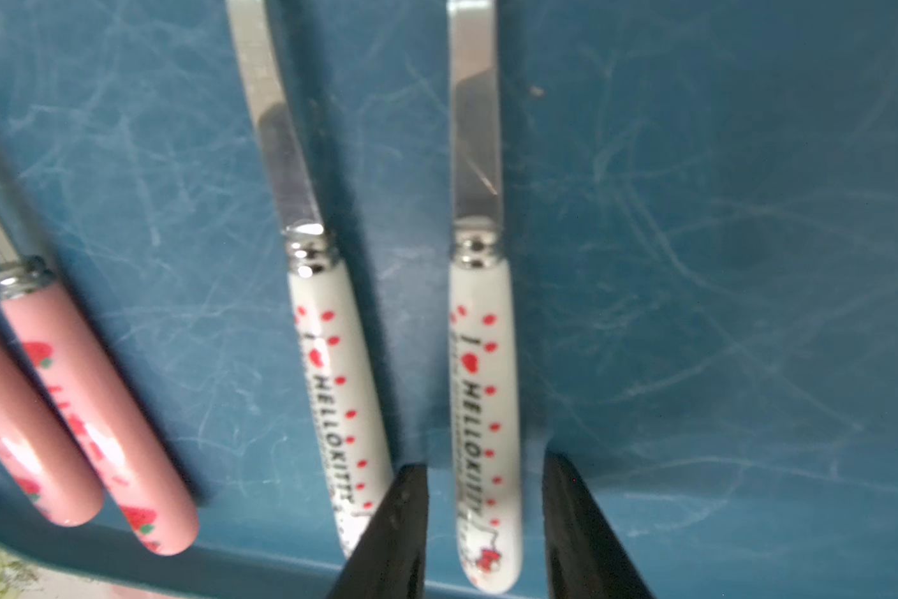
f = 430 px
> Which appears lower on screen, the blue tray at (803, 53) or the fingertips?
the fingertips
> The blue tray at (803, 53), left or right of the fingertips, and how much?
right 43 millimeters
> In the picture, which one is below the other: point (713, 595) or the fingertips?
point (713, 595)
